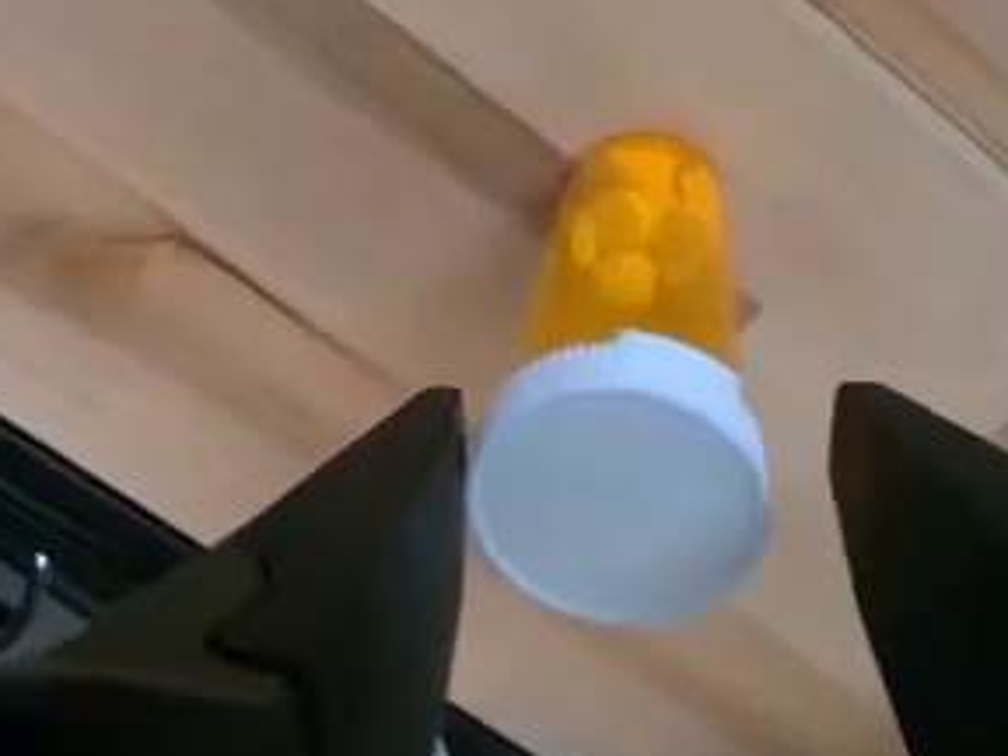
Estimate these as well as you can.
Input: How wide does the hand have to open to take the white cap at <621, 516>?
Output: 2.4 cm.
